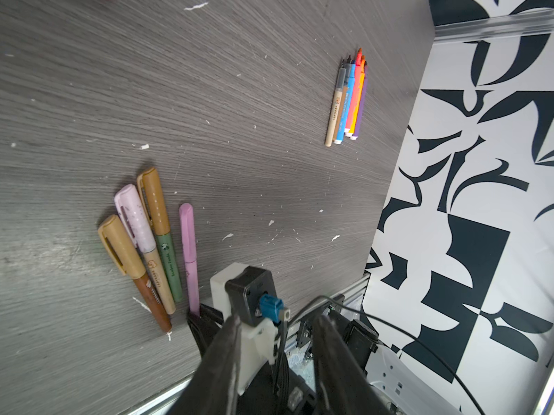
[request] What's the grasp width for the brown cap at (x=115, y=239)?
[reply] About 2.1 cm, judging by the image.
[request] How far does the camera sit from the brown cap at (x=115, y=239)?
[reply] Its depth is about 18.4 cm.
